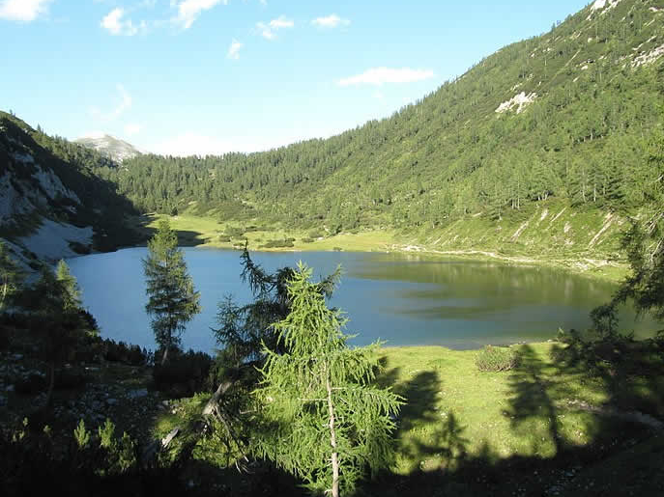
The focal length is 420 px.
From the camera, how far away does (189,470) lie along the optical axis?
1550 centimetres

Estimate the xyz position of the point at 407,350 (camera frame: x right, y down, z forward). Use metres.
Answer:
(7.34, 10.00, 40.34)

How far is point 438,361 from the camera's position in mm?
33541

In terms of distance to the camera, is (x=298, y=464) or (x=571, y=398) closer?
(x=298, y=464)

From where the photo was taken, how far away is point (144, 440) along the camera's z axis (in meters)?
19.3

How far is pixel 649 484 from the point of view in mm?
11784

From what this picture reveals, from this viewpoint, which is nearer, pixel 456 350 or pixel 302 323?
pixel 302 323

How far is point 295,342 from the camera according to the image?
13.9 meters

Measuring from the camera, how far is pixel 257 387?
637 inches

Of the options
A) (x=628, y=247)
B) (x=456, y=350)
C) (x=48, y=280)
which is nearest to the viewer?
(x=628, y=247)

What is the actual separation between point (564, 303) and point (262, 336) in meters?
66.0

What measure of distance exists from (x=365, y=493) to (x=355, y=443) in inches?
96.2

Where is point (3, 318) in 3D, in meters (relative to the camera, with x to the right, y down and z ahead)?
(-25.91, 5.62, 33.49)

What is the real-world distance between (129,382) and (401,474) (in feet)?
57.9

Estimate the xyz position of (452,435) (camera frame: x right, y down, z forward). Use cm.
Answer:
(580, 902, 1981)

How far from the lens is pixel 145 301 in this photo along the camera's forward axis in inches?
2926

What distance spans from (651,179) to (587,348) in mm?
13456

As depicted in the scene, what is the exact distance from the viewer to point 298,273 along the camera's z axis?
1392 cm

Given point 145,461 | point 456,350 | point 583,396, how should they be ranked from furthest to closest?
point 456,350 > point 583,396 > point 145,461

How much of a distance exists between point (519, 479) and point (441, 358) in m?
19.0

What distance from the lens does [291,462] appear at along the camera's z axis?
1346 cm

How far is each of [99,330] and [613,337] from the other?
5466 cm

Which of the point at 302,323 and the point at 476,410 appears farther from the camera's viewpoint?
the point at 476,410
